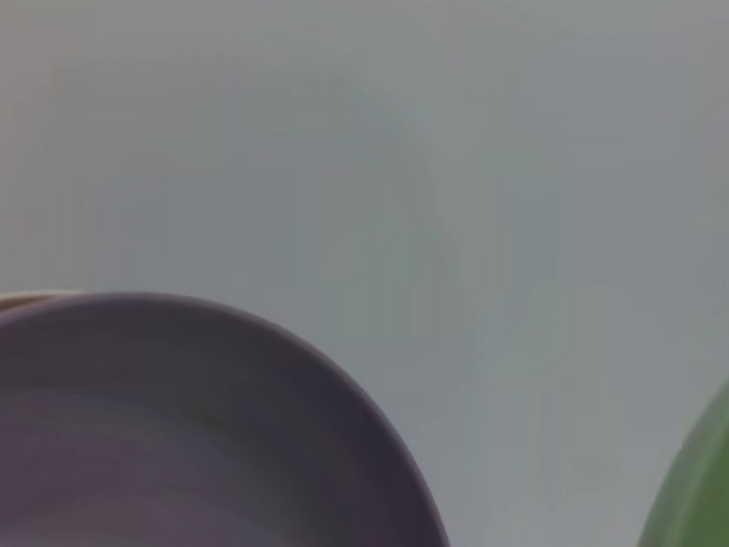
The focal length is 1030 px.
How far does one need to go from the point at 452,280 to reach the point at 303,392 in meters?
0.207

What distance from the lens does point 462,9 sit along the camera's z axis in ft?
1.591

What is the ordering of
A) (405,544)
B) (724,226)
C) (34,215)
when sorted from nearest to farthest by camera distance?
(405,544), (34,215), (724,226)

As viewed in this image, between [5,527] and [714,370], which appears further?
[714,370]

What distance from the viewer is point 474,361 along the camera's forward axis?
0.489m

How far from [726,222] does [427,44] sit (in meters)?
0.183

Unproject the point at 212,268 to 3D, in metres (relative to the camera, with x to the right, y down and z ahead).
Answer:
(-0.066, -0.002, 0.445)

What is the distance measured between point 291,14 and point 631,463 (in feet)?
0.914

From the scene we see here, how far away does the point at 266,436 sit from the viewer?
28.7cm

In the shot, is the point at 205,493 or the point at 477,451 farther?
the point at 477,451

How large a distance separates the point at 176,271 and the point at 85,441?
19.2 centimetres

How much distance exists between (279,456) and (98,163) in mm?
194

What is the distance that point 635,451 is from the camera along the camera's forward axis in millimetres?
529

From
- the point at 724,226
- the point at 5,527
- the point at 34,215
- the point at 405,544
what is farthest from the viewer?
the point at 724,226

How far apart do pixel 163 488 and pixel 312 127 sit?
0.229m

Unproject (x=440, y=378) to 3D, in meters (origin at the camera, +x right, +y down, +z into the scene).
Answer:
(0.036, 0.049, 0.482)

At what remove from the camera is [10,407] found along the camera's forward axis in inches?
9.27

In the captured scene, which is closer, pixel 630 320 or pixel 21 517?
pixel 21 517

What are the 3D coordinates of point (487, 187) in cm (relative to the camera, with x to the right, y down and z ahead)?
(5.8, -4.1, 48.9)

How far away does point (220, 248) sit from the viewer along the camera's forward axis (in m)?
0.447

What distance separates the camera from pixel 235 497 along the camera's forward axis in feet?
0.929

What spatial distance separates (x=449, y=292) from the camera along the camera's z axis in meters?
0.483

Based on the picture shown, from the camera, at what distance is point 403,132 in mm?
475
